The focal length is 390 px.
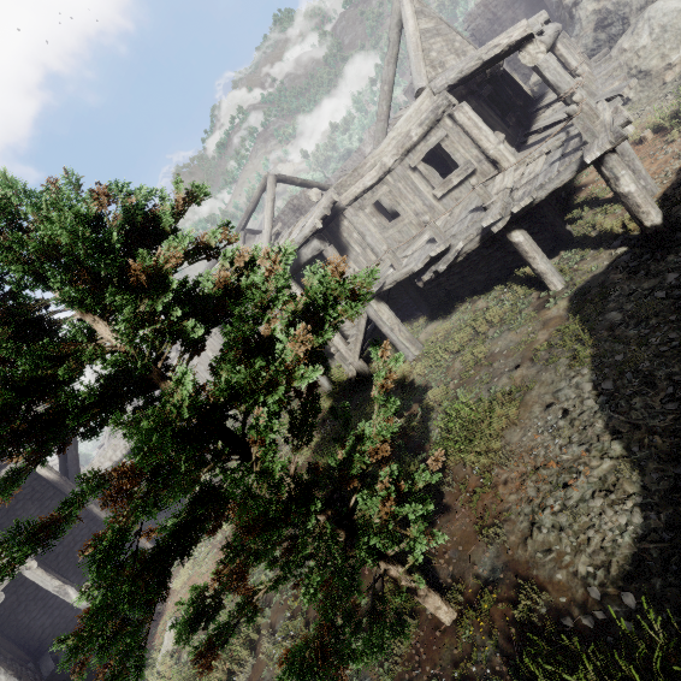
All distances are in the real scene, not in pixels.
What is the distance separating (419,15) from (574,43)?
28.9ft

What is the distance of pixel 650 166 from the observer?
404 inches

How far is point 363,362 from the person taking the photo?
14545mm

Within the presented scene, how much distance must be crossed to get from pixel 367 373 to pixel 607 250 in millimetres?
8306

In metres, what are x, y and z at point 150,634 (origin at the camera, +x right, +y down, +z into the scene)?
(-6.12, 9.47, 12.74)

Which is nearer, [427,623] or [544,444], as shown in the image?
[427,623]

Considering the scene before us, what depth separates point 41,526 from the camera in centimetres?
348

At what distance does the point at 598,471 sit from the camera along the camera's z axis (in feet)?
18.1

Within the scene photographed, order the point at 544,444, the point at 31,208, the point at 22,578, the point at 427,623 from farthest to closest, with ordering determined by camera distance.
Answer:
the point at 22,578 → the point at 544,444 → the point at 427,623 → the point at 31,208

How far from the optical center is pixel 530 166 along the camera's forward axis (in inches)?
387

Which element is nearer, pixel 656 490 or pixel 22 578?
pixel 656 490

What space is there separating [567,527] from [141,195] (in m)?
6.78

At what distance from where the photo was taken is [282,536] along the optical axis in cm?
529

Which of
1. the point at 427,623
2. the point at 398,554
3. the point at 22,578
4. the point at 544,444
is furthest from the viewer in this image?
the point at 22,578

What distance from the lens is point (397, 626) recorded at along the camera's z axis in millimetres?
4247

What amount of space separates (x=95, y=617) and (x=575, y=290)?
32.6 ft

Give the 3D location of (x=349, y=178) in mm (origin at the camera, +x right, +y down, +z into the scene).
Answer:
(305, -5424, 12670)

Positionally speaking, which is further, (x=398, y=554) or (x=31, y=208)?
(x=398, y=554)

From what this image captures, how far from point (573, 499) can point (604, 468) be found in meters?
0.62

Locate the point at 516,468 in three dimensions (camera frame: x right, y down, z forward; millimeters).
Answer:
(2983, 2151, 6596)

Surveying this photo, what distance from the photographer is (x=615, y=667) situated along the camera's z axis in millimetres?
3910

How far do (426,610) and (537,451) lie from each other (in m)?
3.04

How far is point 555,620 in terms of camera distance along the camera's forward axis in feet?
15.3
